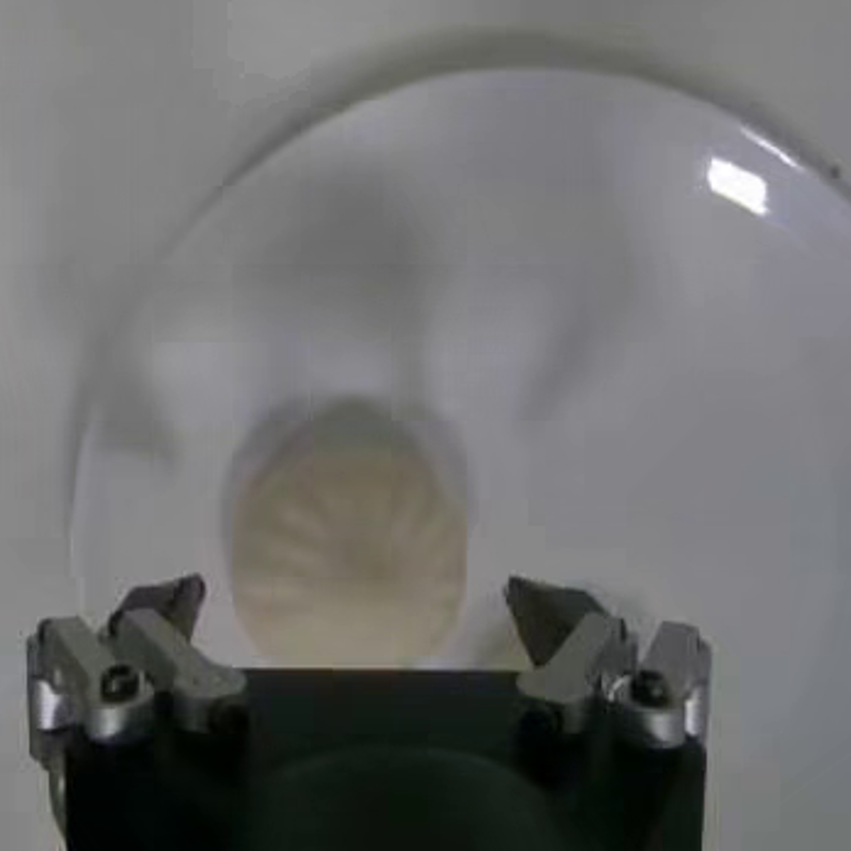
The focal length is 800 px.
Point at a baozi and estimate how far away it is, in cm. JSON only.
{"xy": [348, 531], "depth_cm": 25.5}
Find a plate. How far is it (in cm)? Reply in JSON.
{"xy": [703, 390], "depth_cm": 29.6}
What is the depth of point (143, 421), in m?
0.26
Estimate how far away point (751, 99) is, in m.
0.30
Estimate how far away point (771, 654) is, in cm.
30.6
